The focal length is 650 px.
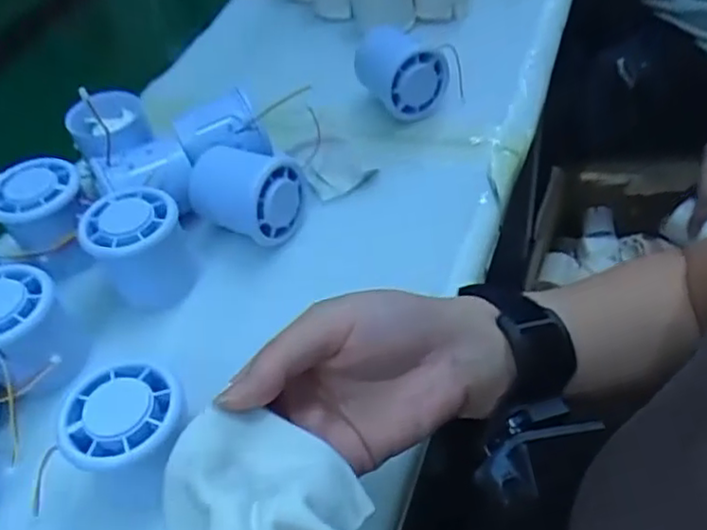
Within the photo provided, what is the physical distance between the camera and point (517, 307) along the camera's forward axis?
0.296 m

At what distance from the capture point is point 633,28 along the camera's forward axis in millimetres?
937

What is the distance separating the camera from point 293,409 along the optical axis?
0.259 meters

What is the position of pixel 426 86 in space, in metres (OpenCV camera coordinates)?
(0.056, -0.135, 0.500)

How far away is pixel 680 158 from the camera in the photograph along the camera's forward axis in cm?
93.3

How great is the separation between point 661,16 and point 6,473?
36.61 inches

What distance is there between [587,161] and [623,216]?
8.52 inches

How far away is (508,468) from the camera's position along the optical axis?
0.866 ft

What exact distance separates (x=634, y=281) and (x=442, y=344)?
0.143m

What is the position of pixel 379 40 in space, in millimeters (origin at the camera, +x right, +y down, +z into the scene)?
(21, -177, 522)

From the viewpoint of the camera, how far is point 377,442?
10.36 inches

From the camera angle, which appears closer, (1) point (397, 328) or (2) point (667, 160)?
(1) point (397, 328)

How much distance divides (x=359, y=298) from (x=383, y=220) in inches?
8.48

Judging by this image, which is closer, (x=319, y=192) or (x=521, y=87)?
(x=319, y=192)

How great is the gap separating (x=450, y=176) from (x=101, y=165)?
237 millimetres

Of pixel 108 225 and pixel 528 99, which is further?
pixel 528 99

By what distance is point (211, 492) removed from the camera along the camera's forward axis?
0.693ft

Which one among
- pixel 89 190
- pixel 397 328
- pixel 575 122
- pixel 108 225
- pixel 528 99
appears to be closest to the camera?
pixel 397 328

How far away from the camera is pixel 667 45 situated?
35.59 inches

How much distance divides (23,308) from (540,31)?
50.1 cm

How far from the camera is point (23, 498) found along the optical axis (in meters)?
0.324

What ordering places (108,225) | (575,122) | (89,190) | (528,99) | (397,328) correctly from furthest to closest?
(575,122)
(528,99)
(89,190)
(108,225)
(397,328)

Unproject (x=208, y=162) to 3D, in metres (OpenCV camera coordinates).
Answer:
(-0.095, -0.067, 0.438)
